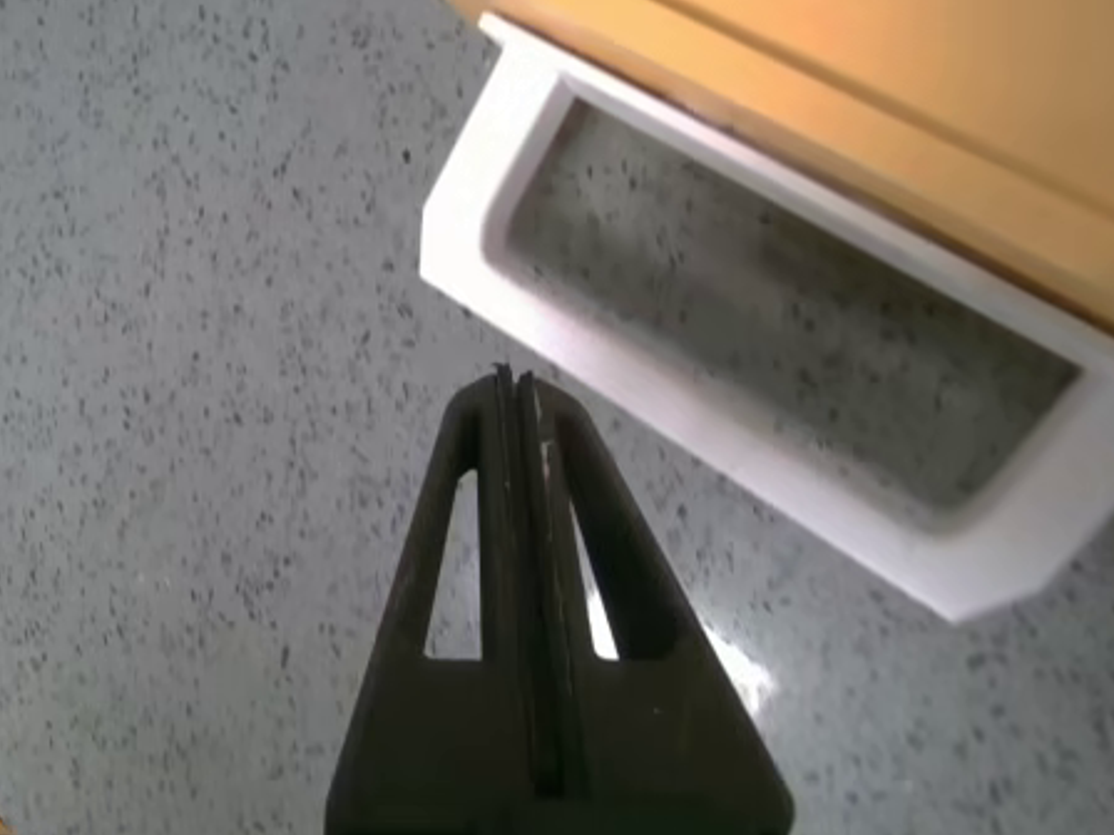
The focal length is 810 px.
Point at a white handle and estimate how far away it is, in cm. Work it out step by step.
Pixel: (983, 557)
Edge pixels: (445, 167), (1105, 519)
Size in the image = sqrt((1105 - 445)^2 + (519 - 167)^2) = 748 px
Physical size ≈ 14.6 cm
Distance = focal length * physical size / size in the image = 810 * 14.6 / 748 = 15.8 cm
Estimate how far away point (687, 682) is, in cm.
7.4
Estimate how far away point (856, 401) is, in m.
0.193
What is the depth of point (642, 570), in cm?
8.7
